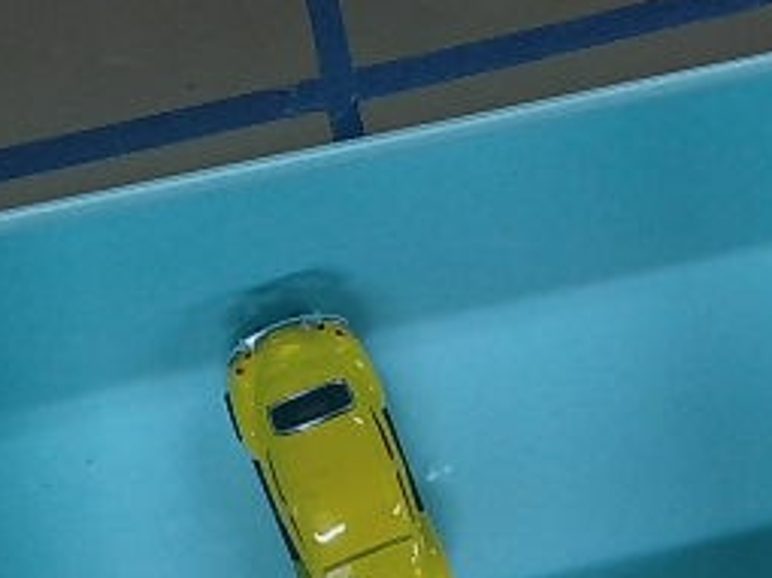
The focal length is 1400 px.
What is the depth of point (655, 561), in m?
0.483
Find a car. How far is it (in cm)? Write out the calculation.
Position in the image: (313, 428)
Edge pixels: (269, 506), (400, 451)
Apparent size = sqrt((400 - 269)^2 + (506 - 451)^2) = 142 px
True size ≈ 4.4 cm
Distance from the camera = focal length * true size / apparent size = 1400 * 4.4 / 142 = 43.4 cm
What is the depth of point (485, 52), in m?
0.442
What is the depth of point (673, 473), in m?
0.477
